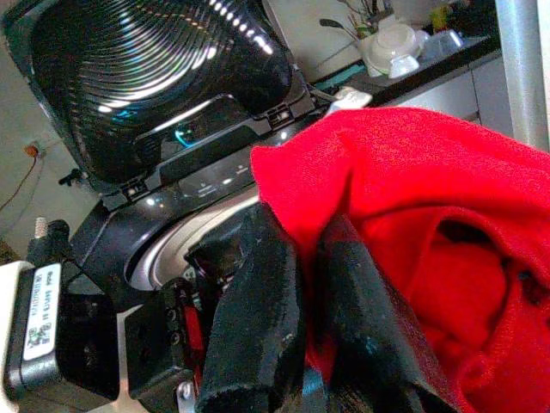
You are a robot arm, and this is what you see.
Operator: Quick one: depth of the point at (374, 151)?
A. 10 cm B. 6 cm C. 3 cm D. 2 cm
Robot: A.
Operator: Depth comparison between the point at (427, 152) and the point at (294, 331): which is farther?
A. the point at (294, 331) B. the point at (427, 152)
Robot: B.
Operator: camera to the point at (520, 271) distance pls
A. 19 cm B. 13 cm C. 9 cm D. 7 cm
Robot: C.
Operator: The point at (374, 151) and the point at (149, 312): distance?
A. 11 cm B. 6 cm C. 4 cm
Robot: A.
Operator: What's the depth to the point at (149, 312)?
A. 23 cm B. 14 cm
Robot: B.
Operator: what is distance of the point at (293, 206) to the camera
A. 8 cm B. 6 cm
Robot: A.
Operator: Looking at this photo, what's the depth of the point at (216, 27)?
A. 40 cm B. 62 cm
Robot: B.
